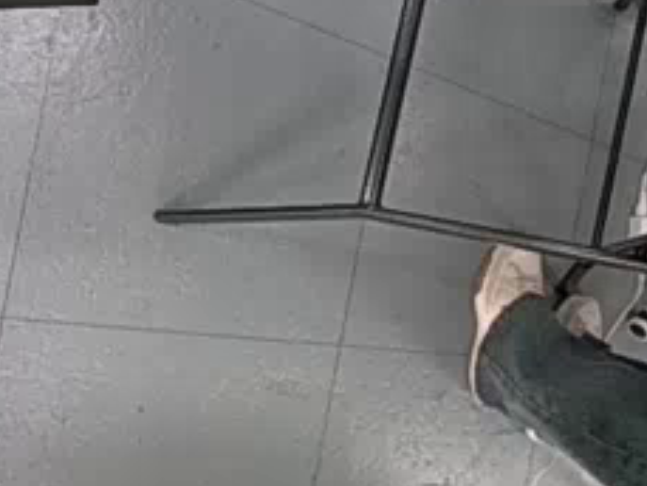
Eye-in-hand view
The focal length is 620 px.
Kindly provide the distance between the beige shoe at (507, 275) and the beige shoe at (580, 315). 7.5 inches
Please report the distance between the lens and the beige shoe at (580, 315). 41.3 inches
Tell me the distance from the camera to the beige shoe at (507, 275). 37.2 inches
